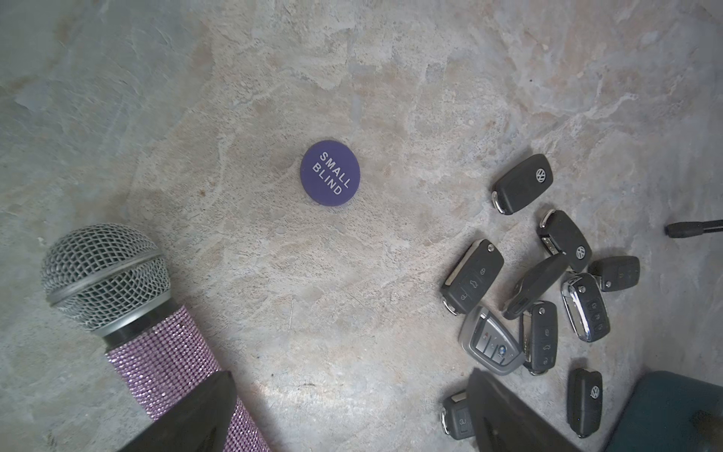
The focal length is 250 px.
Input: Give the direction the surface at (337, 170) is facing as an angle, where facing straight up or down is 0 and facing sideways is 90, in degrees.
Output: 1 degree
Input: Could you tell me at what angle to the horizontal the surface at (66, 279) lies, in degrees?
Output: 15 degrees
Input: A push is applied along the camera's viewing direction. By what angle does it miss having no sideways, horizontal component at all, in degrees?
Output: 18 degrees
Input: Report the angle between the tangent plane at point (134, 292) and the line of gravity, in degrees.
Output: 52 degrees
